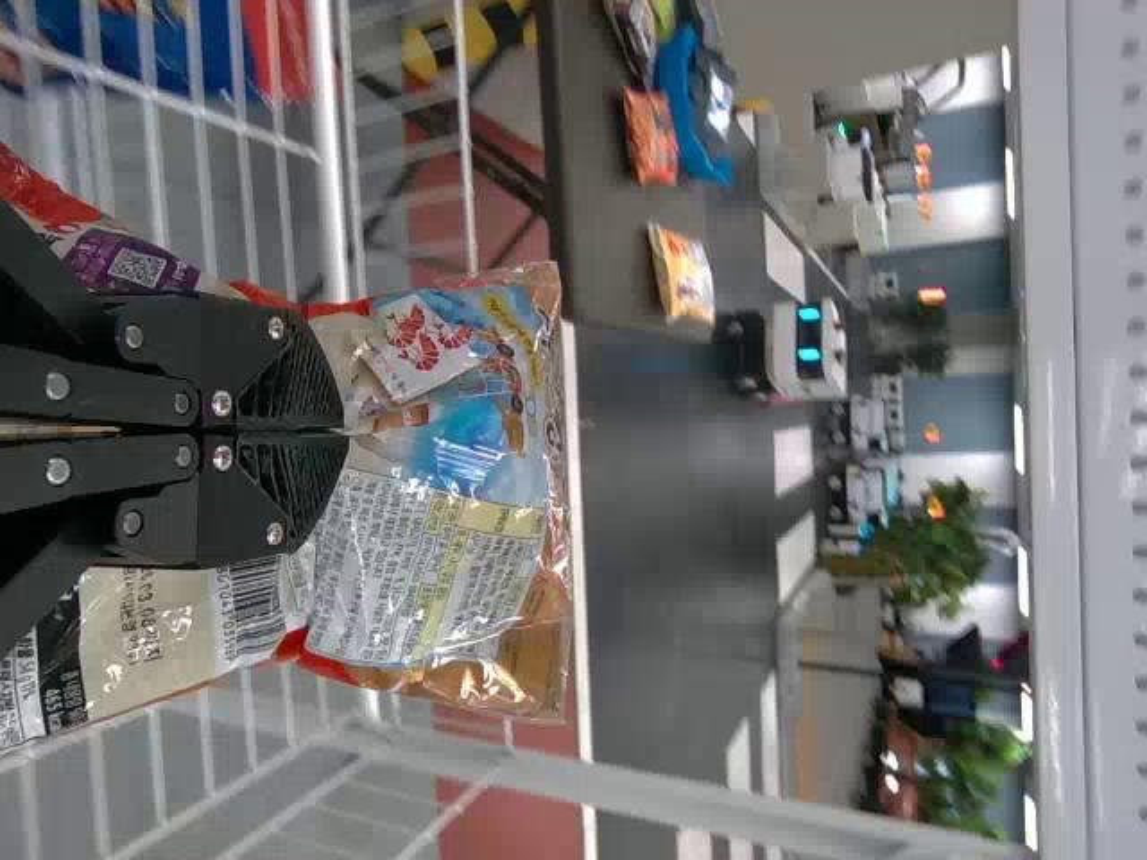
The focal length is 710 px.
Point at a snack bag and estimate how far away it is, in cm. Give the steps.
Pixel: (647, 108)
Opposite edges: (647, 94), (656, 183)
Size in the image = √((656 − 647)² + (183 − 94)²) = 89 px
Real size ≈ 15.8 cm
Depth = focal length × real size / size in the image = 710 × 15.8 / 89 = 126.0 cm
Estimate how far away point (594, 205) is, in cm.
115.3
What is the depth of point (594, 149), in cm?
116.2
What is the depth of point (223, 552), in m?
0.134
